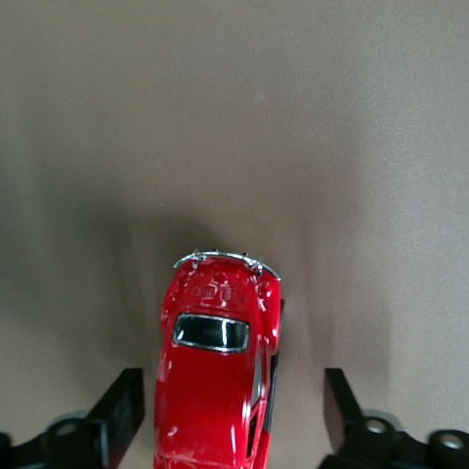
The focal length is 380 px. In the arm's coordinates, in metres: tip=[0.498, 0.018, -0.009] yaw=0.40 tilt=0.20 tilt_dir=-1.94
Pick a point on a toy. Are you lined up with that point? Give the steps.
Toy: pixel (215, 371)
Where the gripper would land: (233, 381)
Error right in the picture ≈ 0.003 m
Error up in the picture ≈ 0.029 m
Picture right, in the arm's axes = (cos(yaw), sin(yaw)) = (cos(0.40), sin(0.40)) = (0.921, 0.389)
Picture up, in the arm's axes = (-sin(yaw), cos(yaw)) = (-0.389, 0.921)
Move = error right × picture right + error up × picture up = 0.003 × (0.921, 0.389) + 0.029 × (-0.389, 0.921) = (-0.009, 0.028) m
Target = tip + move = (0.498, 0.018) + (-0.009, 0.028) = (0.489, 0.046) m
Length of the move = √((-0.009)² + 0.028²) = 0.029 m
Lined up (within 0.02 m)? 0.029 ≥ 0.02, so no
